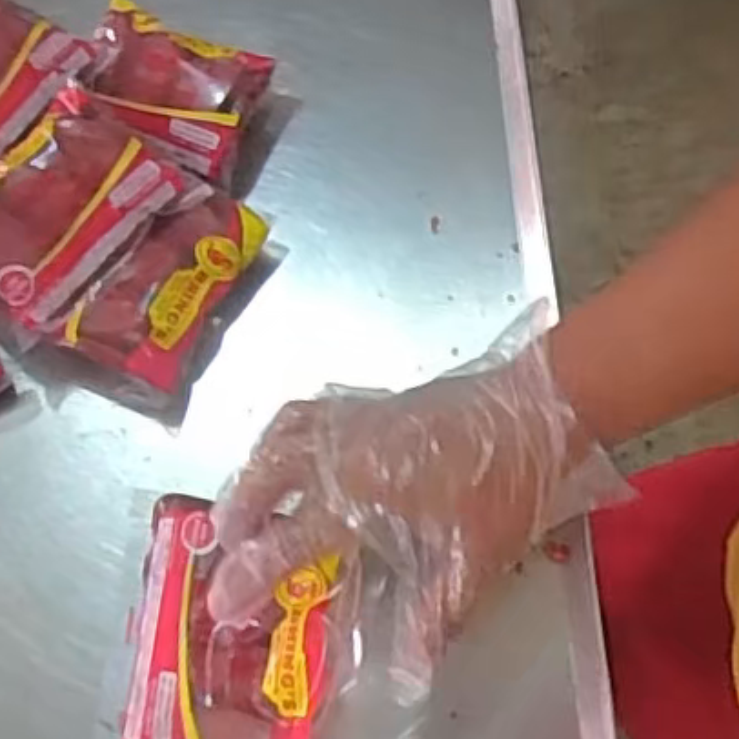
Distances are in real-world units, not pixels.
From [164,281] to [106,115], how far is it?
11.6 centimetres

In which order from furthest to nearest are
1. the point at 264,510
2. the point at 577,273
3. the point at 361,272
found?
the point at 577,273, the point at 361,272, the point at 264,510

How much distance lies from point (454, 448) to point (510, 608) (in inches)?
8.99

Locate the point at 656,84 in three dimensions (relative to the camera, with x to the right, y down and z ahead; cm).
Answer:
(45.0, -44.8, 165.6)

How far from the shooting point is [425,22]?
0.742m

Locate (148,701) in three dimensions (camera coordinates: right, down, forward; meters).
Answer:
(-0.115, 0.173, 0.557)

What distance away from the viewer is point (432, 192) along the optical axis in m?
0.687

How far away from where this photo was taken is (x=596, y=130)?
1.619 metres

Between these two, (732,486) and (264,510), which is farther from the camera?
(732,486)

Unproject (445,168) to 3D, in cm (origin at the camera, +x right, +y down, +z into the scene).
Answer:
(5.0, -13.3, 69.4)

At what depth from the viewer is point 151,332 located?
1.986 feet

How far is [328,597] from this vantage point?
54.4 centimetres

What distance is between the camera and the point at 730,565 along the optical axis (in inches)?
24.43

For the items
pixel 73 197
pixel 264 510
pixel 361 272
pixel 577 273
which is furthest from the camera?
pixel 577 273

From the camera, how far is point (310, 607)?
0.557m

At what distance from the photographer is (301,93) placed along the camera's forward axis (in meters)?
0.709

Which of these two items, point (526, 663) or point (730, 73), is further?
point (730, 73)

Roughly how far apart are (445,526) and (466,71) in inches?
13.99

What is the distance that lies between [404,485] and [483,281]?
0.187 meters

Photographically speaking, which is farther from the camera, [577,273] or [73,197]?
[577,273]

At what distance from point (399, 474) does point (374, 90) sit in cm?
31.9

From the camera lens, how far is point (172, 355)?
608 mm

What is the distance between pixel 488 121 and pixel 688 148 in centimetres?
99.4
